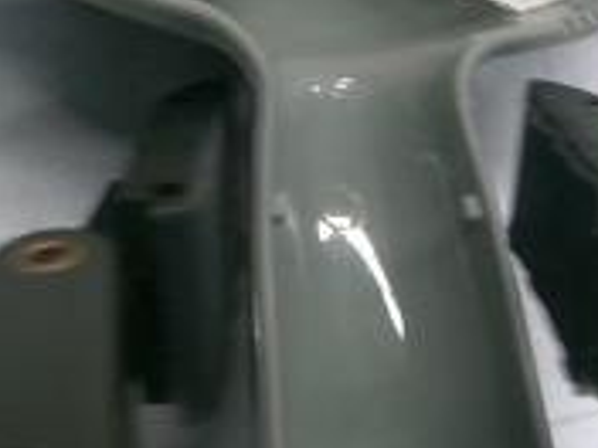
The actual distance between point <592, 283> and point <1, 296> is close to 59 mm.
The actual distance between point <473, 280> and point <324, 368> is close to 21 mm.
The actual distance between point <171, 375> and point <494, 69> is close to 79 mm.
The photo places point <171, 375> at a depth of 80 mm.
